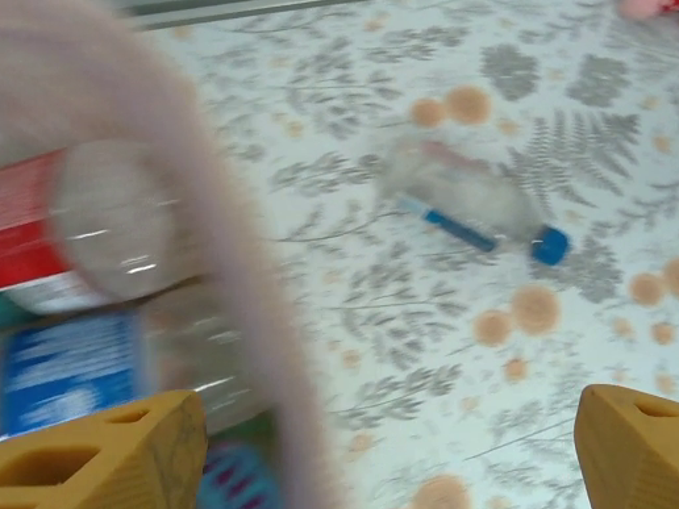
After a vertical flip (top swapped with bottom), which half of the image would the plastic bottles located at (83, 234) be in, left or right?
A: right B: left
B: left
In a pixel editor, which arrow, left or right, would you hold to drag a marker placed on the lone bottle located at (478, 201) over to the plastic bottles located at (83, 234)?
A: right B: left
B: left
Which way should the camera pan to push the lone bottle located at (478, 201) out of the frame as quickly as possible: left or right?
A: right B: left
B: left
